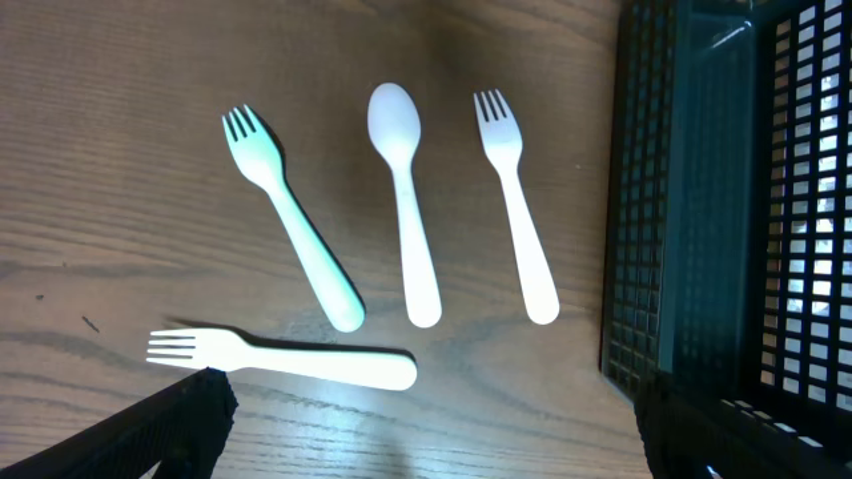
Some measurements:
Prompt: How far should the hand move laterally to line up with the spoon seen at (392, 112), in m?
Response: Left 0.02 meters.

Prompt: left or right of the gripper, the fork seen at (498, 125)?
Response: Right.

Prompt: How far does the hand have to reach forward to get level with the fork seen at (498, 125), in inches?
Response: 9 inches.

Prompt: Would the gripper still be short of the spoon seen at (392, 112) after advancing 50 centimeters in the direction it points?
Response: No.

